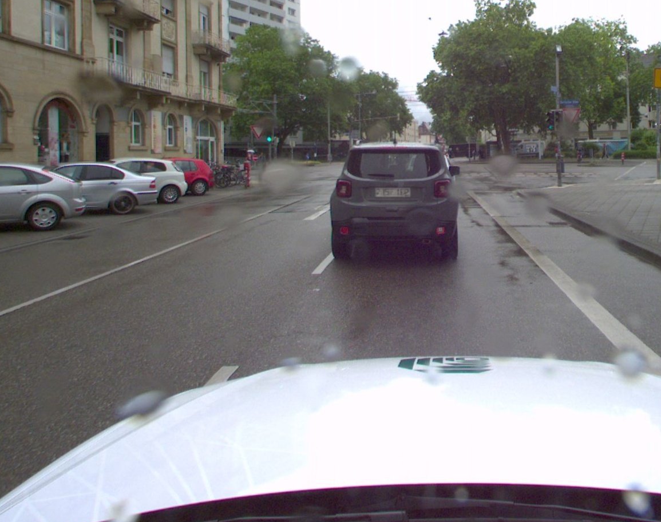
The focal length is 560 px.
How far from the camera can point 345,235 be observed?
7303 millimetres

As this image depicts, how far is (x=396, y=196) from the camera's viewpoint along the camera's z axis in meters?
7.16

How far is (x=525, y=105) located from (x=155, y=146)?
48.6m

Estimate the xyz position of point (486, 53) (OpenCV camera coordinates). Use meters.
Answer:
(17.70, -22.92, 58.24)

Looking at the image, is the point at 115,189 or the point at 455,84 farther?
the point at 455,84

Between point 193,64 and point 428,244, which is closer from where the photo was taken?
point 428,244

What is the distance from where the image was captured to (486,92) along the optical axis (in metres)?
59.4

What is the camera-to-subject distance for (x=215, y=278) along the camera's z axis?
24.5 feet

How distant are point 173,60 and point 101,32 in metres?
7.08

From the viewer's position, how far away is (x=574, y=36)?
56591mm

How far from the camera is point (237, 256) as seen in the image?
8.87 metres

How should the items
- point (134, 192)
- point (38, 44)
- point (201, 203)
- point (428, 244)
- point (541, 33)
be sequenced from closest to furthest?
point (428, 244)
point (134, 192)
point (201, 203)
point (38, 44)
point (541, 33)

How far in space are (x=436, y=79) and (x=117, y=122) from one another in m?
48.0

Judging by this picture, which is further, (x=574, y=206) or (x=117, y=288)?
(x=574, y=206)

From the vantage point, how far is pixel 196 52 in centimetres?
3471

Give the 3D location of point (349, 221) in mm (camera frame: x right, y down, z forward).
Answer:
(302, -521, 7408)

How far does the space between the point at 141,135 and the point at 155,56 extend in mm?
4169

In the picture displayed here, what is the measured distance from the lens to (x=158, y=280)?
25.4 ft

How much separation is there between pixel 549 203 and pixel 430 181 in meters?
8.43

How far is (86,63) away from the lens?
24.8 metres

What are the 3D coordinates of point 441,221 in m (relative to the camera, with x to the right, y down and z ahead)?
(1.46, -0.48, 7.10)

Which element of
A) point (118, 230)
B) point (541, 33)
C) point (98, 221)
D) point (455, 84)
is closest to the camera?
point (118, 230)

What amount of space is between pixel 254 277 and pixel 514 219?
6761 mm
